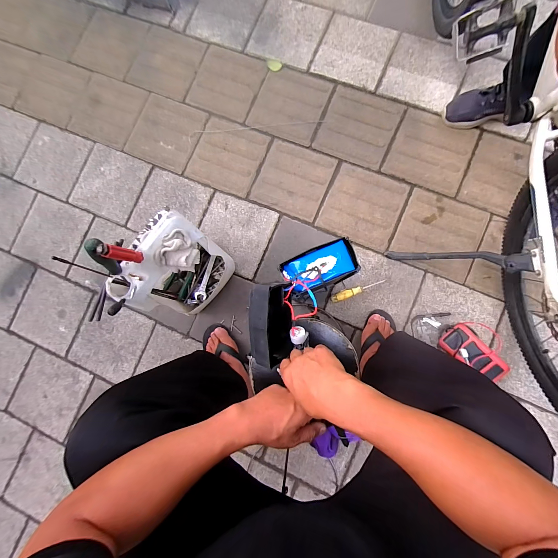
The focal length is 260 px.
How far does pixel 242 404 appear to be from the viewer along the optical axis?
417 mm

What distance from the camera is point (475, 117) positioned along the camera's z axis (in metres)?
0.802

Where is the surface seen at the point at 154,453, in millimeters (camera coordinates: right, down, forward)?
(-168, 235, 347)

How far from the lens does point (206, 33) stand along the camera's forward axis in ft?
3.100

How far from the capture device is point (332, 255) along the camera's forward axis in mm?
530

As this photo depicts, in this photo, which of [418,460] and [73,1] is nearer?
[418,460]

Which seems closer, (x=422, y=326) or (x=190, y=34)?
(x=422, y=326)

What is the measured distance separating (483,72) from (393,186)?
0.470 metres

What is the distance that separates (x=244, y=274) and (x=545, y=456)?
28.86 inches

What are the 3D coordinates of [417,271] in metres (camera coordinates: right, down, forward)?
(0.441, -0.024, 0.819)

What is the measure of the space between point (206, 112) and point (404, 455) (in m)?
1.102

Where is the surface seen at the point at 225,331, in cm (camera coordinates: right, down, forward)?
(-16.9, 16.6, 82.2)

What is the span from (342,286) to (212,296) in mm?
424

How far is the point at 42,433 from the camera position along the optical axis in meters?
0.838

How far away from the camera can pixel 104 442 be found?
14.23 inches

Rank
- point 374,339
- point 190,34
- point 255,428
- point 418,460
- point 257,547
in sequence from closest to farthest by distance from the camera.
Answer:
point 257,547
point 418,460
point 255,428
point 374,339
point 190,34

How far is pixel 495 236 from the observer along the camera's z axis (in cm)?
80.3

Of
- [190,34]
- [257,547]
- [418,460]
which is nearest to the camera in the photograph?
[257,547]

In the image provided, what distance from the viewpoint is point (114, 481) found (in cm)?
31.6

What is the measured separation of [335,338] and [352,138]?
0.694 metres

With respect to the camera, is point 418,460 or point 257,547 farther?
point 418,460

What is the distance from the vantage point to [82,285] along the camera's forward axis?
88.0 cm

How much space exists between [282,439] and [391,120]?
38.38 inches
